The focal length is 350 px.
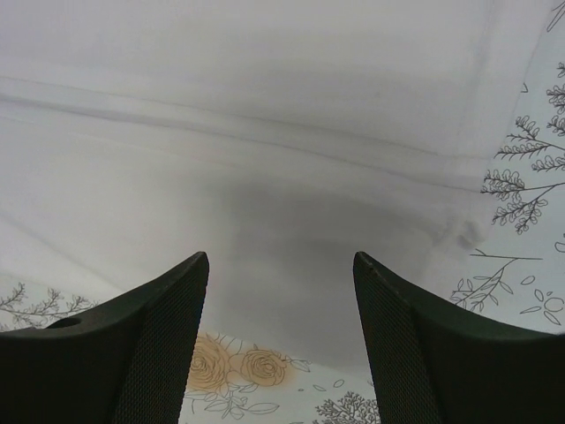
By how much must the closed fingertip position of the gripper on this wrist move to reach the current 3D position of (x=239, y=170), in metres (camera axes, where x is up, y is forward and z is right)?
(0.042, 0.024, -0.020)

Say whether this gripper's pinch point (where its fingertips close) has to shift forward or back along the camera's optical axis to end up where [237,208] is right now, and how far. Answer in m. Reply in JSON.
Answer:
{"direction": "forward", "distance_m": 0.030}

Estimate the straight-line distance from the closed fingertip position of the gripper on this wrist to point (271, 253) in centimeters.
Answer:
3.4

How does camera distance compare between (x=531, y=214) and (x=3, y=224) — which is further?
(x=3, y=224)

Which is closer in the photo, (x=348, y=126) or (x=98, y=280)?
(x=348, y=126)

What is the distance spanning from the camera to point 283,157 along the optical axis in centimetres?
16.8

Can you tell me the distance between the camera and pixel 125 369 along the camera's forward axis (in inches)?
2.89

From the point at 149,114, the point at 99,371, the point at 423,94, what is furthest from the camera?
the point at 149,114

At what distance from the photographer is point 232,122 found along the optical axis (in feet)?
0.550

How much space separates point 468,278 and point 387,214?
51 mm

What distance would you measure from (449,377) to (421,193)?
111 mm

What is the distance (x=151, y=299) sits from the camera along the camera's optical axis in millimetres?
93

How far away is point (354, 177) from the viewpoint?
164mm

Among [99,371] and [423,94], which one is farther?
[423,94]

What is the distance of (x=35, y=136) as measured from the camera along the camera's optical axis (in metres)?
0.189

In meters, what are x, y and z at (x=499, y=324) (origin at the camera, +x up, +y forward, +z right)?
(-0.024, 0.075, 0.047)

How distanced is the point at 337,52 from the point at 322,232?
0.083m

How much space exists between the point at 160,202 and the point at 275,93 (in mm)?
84

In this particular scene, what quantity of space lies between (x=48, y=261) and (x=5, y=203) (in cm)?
4.2

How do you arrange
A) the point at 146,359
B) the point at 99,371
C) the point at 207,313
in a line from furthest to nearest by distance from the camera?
1. the point at 207,313
2. the point at 146,359
3. the point at 99,371

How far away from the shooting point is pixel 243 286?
192 mm

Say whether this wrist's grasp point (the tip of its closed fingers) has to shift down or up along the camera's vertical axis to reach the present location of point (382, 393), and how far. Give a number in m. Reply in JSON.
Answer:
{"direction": "down", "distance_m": 0.036}

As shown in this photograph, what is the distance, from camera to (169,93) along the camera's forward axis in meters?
0.169

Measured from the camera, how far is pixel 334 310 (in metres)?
0.186

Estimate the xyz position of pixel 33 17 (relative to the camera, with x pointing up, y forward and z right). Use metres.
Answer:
(0.099, 0.171, -0.124)

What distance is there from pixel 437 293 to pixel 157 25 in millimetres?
187

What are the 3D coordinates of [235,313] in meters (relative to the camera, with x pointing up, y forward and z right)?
(-0.055, 0.198, -0.027)
